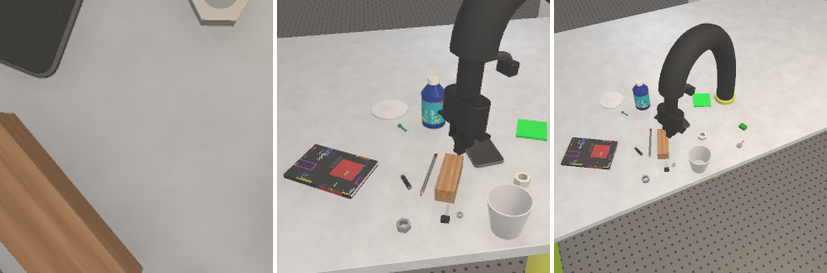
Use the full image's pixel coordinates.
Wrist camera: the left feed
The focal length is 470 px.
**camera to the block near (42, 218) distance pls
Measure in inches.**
I'd estimate 9.9 inches.

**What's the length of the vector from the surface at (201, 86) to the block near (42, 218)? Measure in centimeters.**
It's about 11.6 centimeters.

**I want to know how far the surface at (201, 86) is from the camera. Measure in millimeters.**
It's 276 millimeters away.

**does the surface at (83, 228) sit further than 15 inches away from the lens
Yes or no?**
No.

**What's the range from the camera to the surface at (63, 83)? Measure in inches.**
I'd say 11.2 inches.

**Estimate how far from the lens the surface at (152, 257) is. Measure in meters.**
It's about 0.283 meters away.

